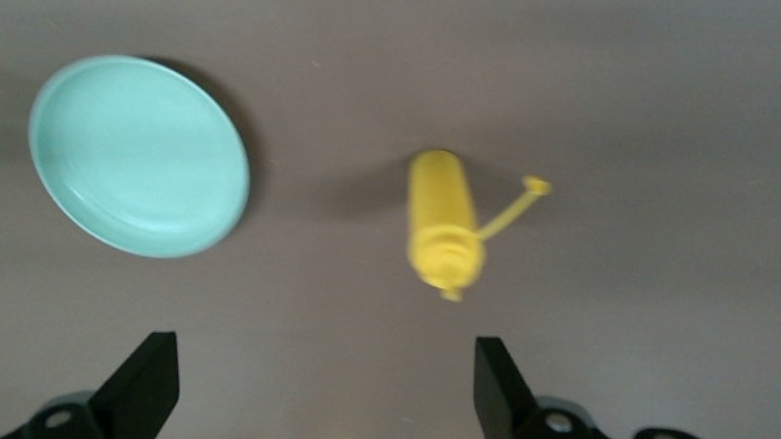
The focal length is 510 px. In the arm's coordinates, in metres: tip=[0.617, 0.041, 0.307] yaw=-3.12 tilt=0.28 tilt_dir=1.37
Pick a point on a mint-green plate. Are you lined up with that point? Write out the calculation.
Mint-green plate: at (139, 153)
Spot straight below the gripper: (370, 96)
Gap right in the picture ≈ -0.220 m
Gap up in the picture ≈ -0.057 m
Picture right, in the arm's axes = (cos(yaw), sin(yaw)) = (cos(-3.12), sin(-3.12)) = (-1.000, -0.022)
Picture up, in the arm's axes = (-sin(yaw), cos(yaw)) = (0.022, -1.000)
Move = gap right · picture right + gap up · picture up = -0.220 · (-1.000, -0.022) + (-0.057) · (0.022, -1.000) = (0.219, 0.062) m
New position = tip + move = (0.617, 0.041) + (0.219, 0.062) = (0.836, 0.103) m
Length of the move = √(0.219² + 0.062²) = 0.228 m
Lined up (within 0.02 m)? 0.228 ≥ 0.02, so no
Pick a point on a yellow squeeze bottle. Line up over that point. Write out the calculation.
Yellow squeeze bottle: at (447, 252)
Spot straight below the gripper: (370, 96)
Gap right in the picture ≈ 0.057 m
Gap up in the picture ≈ -0.067 m
Picture right, in the arm's axes = (cos(yaw), sin(yaw)) = (cos(-3.12), sin(-3.12)) = (-1.000, -0.022)
Picture up, in the arm's axes = (-sin(yaw), cos(yaw)) = (0.022, -1.000)
Move = gap right · picture right + gap up · picture up = 0.057 · (-1.000, -0.022) + (-0.067) · (0.022, -1.000) = (-0.058, 0.066) m
New position = tip + move = (0.617, 0.041) + (-0.058, 0.066) = (0.559, 0.107) m
Length of the move = √((-0.058)² + 0.066²) = 0.088 m
Already lined up (within 0.02 m)? 0.088 ≥ 0.02, so no
